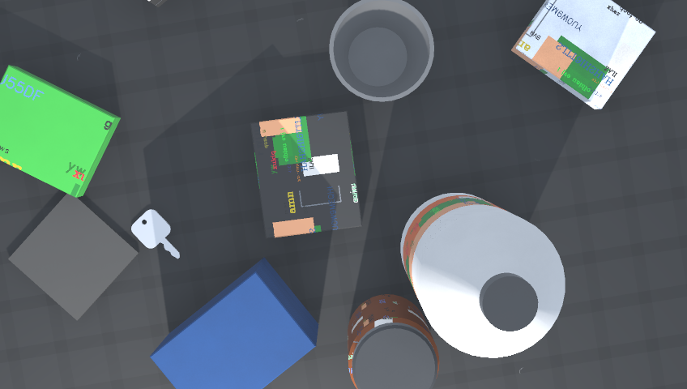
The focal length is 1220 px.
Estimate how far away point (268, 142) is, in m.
0.933
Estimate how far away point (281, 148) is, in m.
0.934
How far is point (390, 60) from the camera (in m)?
0.956
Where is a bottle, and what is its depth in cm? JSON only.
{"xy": [482, 275], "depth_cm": 68.4}
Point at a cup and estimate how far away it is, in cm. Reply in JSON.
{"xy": [381, 49], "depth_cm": 95.5}
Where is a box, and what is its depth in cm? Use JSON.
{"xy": [584, 45], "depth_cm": 93.2}
